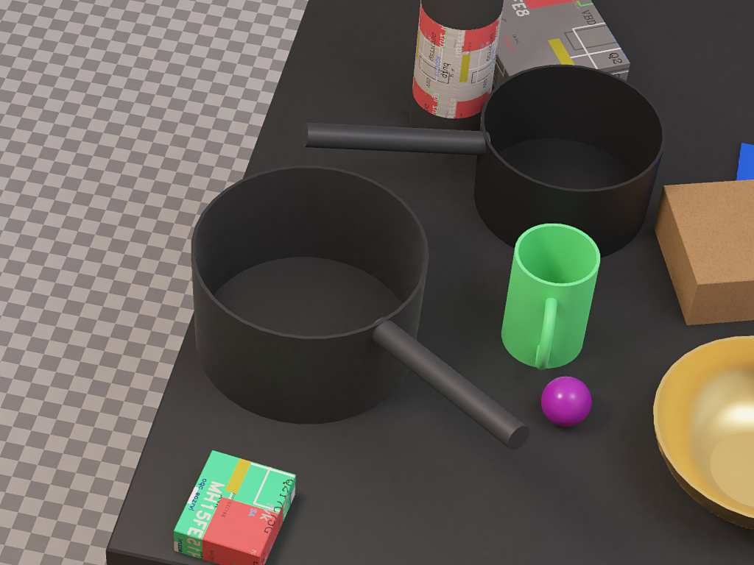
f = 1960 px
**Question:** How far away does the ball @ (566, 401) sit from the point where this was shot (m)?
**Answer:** Approximately 1.65 m.

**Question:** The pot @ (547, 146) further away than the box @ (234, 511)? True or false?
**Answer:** True.

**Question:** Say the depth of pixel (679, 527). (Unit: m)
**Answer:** Approximately 1.62 m.

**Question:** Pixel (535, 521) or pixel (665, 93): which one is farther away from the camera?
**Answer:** Pixel (665, 93).

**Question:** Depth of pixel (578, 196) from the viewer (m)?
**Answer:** Approximately 1.74 m.

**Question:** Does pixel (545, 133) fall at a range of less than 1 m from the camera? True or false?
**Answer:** False.

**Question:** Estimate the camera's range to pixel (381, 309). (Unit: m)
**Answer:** Approximately 1.75 m.

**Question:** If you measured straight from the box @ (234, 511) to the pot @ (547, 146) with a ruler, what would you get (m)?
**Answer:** Approximately 0.54 m.

